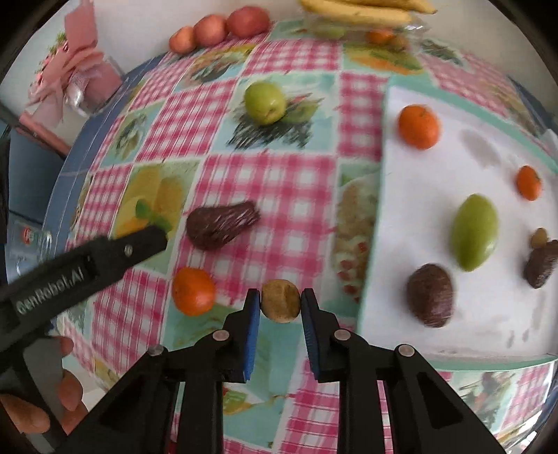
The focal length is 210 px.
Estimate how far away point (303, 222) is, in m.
0.16
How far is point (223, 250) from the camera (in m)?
0.16
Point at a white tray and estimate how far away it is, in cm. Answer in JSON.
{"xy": [413, 232], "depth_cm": 13.2}
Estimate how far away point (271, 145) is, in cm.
17.8
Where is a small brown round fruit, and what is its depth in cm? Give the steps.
Location: (279, 293)
Opposite edges: (280, 279), (280, 322)
Size in the image = 322 − 279 = 43 px
True size ≈ 2.4 cm
Distance = focal length × true size / size in the image = 210 × 2.4 / 43 = 11.7 cm
